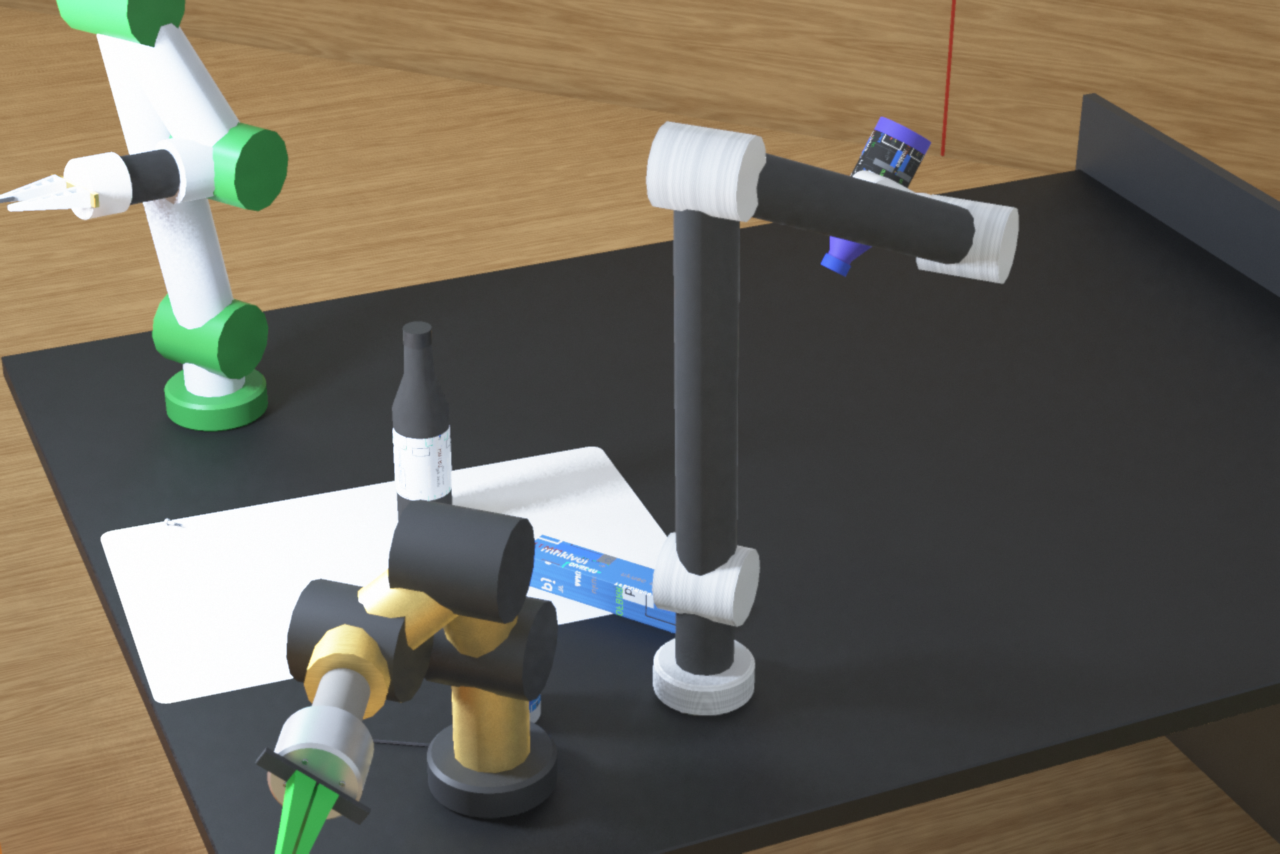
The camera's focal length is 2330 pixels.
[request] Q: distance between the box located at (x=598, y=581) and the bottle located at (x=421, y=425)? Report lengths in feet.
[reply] 0.8
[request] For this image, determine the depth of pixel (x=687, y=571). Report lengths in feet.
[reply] 7.1
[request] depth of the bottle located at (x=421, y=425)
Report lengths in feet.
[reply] 8.0
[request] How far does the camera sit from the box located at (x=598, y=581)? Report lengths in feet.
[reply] 7.8
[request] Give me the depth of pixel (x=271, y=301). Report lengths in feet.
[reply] 15.7
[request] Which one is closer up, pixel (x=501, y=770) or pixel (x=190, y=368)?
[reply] pixel (x=501, y=770)
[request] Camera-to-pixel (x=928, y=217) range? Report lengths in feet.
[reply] 7.0
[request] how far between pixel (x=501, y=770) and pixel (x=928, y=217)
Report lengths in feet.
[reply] 2.1
